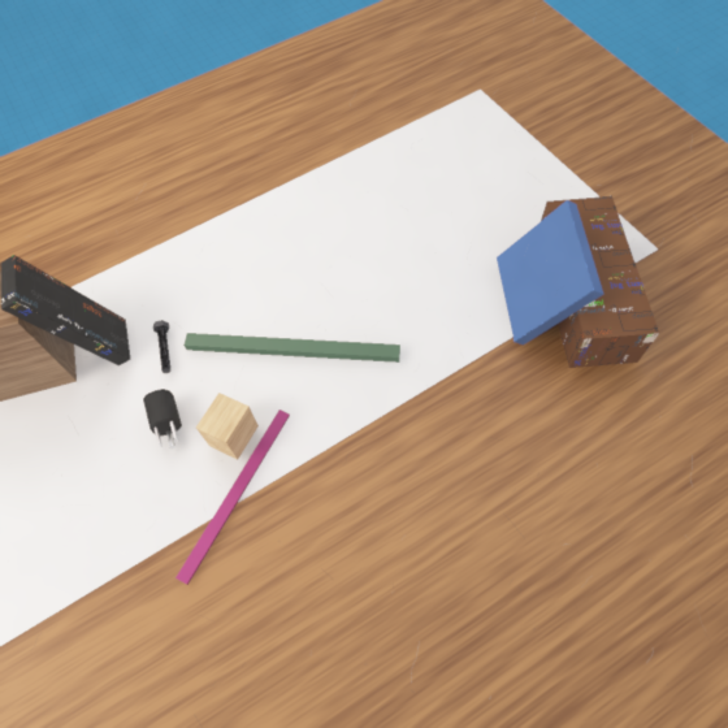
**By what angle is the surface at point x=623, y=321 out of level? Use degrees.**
0

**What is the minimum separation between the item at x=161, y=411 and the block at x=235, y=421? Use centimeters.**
2

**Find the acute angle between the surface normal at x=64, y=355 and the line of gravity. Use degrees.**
90

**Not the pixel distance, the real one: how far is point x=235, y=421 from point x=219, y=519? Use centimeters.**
7

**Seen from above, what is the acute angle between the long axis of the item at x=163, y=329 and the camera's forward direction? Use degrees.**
10

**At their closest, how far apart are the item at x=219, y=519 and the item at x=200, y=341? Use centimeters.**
5

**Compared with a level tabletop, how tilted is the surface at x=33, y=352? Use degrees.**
90

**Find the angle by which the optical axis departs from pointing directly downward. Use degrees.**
28

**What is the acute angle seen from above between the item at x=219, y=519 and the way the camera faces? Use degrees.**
31

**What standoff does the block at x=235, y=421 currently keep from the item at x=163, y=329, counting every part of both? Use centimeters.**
6

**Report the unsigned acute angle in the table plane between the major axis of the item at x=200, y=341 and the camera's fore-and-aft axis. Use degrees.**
81

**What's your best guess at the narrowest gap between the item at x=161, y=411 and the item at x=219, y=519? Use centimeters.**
5

